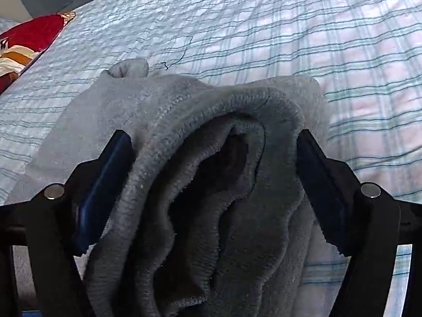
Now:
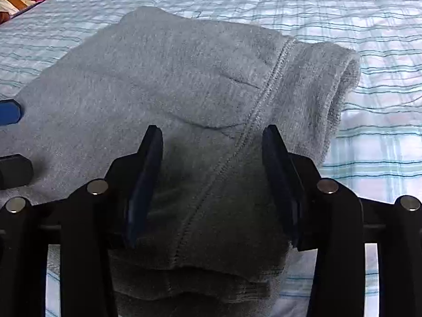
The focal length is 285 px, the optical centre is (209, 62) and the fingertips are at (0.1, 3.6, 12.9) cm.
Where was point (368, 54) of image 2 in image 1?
[385, 61]
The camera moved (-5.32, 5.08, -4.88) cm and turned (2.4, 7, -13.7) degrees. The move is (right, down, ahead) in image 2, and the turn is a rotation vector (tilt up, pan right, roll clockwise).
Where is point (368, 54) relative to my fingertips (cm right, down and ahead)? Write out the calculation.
In image 1: (385, 61)
Lens distortion: too large to triangulate
Estimated depth ~ 28.1 cm
Right of the camera ~ 17.6 cm
Down from the camera ~ -0.9 cm
From the fingertips = (right, down, depth) - fingertips = (17.6, -0.9, 28.1) - (0.1, 3.6, 12.9) = (17.5, -4.5, 15.2) cm
Would the fingertips close on that exact spot? no
